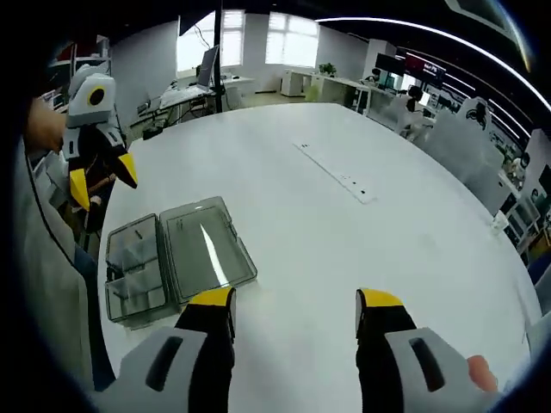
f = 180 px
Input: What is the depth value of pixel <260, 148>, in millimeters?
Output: 493mm
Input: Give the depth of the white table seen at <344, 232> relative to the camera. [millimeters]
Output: 310mm
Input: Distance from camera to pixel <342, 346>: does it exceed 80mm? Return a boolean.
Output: true
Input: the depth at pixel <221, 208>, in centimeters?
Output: 29.3cm
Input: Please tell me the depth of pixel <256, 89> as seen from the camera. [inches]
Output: 153.9in
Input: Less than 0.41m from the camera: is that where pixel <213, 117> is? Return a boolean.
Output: false
